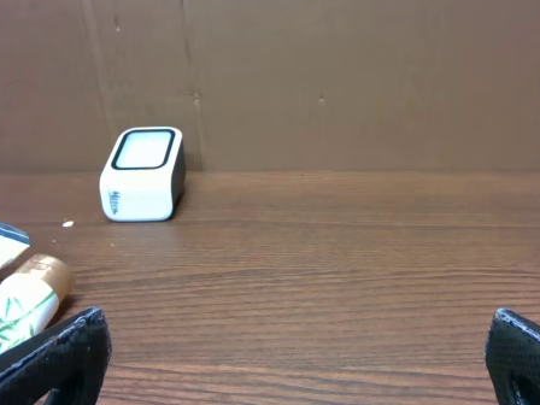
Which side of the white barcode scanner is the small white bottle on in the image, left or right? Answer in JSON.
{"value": "left"}
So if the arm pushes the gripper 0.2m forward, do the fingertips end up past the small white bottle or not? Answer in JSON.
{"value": true}
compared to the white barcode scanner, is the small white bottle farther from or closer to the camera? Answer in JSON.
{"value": "closer"}
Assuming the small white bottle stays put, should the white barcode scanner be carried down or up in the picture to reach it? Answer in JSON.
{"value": "down"}
